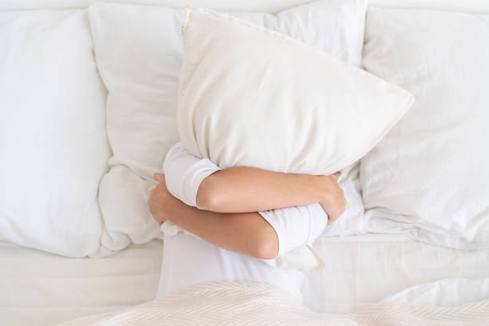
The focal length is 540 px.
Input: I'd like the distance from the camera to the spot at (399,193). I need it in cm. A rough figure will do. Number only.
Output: 123
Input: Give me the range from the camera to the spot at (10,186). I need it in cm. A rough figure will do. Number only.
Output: 119
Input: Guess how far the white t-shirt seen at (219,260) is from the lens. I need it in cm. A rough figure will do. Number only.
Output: 113
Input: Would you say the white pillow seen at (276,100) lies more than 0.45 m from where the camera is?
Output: Yep
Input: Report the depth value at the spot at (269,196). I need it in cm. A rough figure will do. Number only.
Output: 106
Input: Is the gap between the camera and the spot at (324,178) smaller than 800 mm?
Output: Nope
